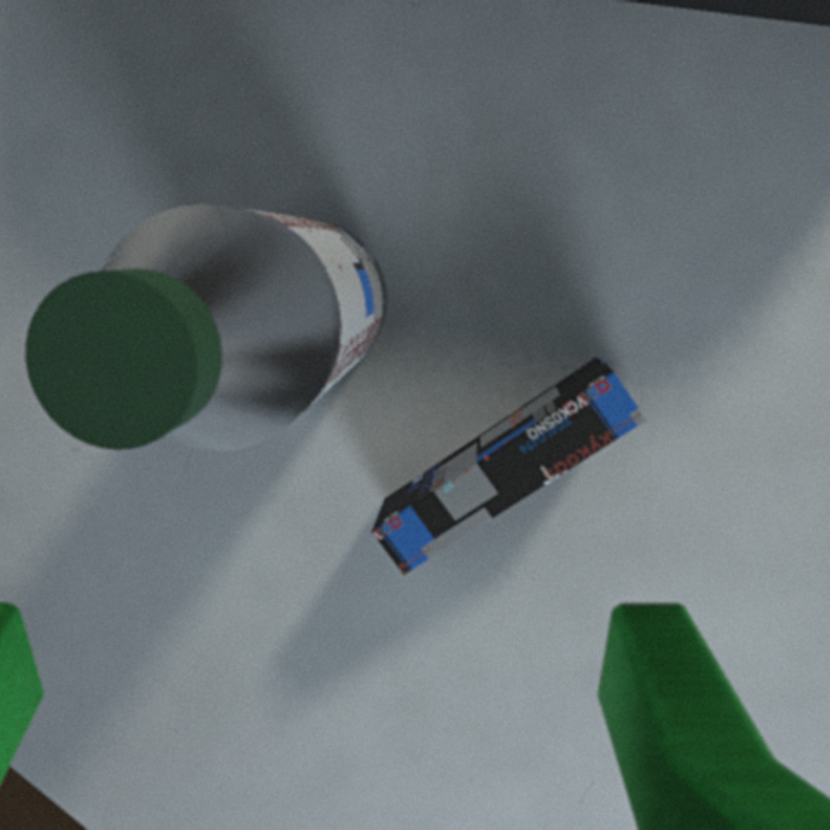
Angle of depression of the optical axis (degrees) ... 77
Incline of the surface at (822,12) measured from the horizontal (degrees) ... 90
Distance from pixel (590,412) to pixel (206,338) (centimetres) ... 14
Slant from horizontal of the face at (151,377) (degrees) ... 0
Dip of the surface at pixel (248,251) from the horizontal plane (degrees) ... 65
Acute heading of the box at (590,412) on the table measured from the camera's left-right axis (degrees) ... 36
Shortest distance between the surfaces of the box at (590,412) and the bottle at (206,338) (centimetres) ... 5
